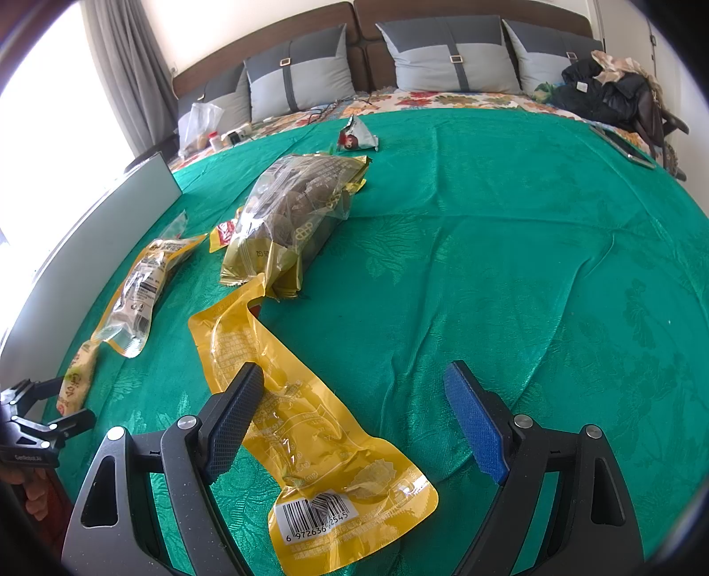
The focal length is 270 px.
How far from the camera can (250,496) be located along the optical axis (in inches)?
3.81

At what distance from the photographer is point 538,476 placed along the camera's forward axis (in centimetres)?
4.4

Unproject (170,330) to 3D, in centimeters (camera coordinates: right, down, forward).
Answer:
(-14.3, 2.9, 18.3)

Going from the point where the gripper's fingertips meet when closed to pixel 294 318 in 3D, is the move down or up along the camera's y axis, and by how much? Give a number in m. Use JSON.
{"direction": "up", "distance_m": 0.022}

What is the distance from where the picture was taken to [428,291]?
0.151m

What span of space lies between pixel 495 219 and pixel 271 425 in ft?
0.638

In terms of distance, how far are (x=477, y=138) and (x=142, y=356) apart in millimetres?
434

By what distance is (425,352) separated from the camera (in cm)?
12.8

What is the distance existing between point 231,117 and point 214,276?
1.415 metres

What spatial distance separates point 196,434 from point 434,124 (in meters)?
0.450

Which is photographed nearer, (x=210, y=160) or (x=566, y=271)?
(x=566, y=271)

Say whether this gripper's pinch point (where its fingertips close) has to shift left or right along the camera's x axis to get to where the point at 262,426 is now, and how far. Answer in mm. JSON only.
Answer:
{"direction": "left", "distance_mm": 39}

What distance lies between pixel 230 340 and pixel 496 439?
131 mm

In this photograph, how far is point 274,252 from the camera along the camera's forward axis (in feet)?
0.493

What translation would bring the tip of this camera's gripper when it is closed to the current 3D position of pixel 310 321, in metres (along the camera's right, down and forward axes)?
(-0.024, -0.021, 0.028)

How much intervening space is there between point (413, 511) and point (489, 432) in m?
0.039

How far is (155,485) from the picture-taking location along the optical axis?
10.0 cm

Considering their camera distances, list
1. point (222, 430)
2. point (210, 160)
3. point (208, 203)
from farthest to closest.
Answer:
point (210, 160), point (208, 203), point (222, 430)

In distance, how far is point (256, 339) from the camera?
0.442 feet

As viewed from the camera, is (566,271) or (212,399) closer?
(212,399)

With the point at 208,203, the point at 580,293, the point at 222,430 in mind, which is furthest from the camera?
the point at 208,203

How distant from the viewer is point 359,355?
0.136 meters

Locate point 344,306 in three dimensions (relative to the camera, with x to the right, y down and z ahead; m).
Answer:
(-0.004, 0.007, 0.159)

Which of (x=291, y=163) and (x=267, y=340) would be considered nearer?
(x=267, y=340)

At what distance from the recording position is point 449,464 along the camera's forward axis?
3.59 inches

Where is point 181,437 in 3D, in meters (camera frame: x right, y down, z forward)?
(-0.049, 0.042, 0.060)

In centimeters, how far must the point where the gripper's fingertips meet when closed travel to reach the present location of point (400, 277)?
6.4
